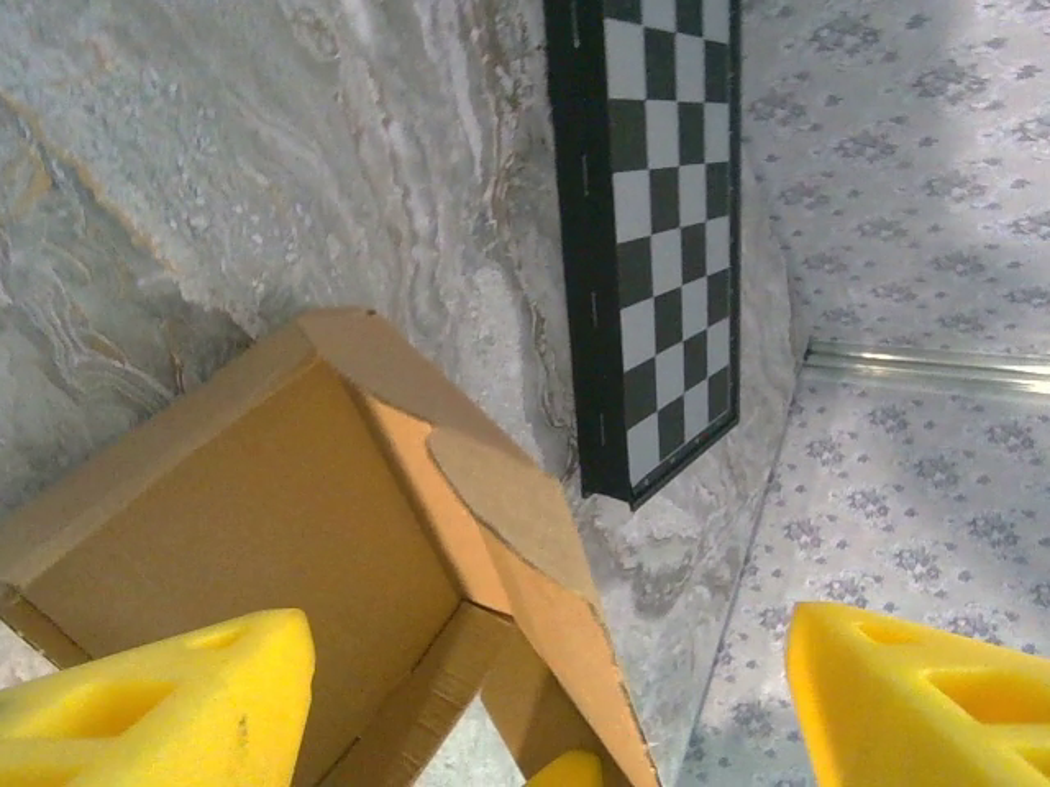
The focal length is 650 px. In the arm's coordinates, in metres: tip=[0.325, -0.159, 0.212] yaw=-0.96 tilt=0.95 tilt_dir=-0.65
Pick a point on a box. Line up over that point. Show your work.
Box: at (312, 525)
Spot straight below the gripper: (69, 431)
Error right in the image ~ 0.085 m
Error up in the image ~ -0.060 m
Image right, in the arm's axes = (cos(yaw), sin(yaw)) = (cos(-0.96), sin(-0.96)) = (0.574, -0.819)
Image up, in the arm's axes = (-sin(yaw), cos(yaw)) = (0.819, 0.574)
Move = error right * image right + error up * image up = 0.085 * (0.574, -0.819) + (-0.060) * (0.819, 0.574) = (0.000, -0.104) m
Goal = tip + move = (0.325, -0.159) + (0.000, -0.104) = (0.325, -0.263) m
Length of the move = sqrt(0.000**2 + (-0.104)**2) = 0.104 m
Lined up before moving (within 0.02 m)? 0.104 >= 0.02, so no
